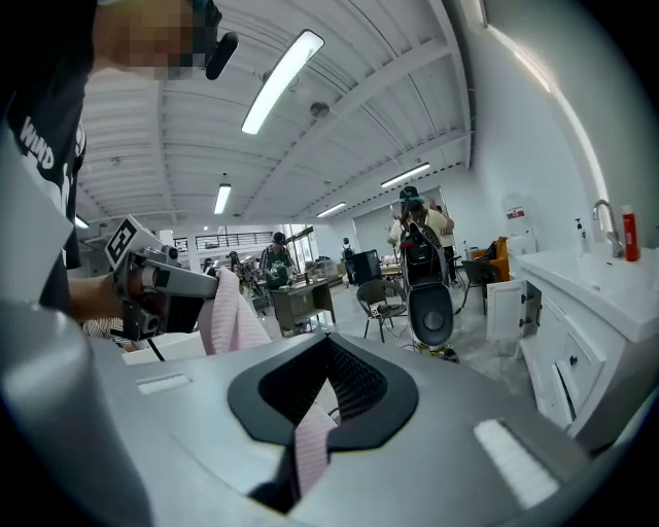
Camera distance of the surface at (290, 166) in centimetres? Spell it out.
two hundred twenty-five centimetres
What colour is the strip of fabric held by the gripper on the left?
The fabric is pink.
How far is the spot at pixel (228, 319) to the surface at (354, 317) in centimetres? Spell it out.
two hundred fifty-one centimetres
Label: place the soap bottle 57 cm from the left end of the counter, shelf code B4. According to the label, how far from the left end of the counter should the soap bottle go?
57 cm
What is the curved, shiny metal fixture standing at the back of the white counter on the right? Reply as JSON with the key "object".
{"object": "faucet"}
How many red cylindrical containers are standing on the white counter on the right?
There is one red cylindrical container on the counter.
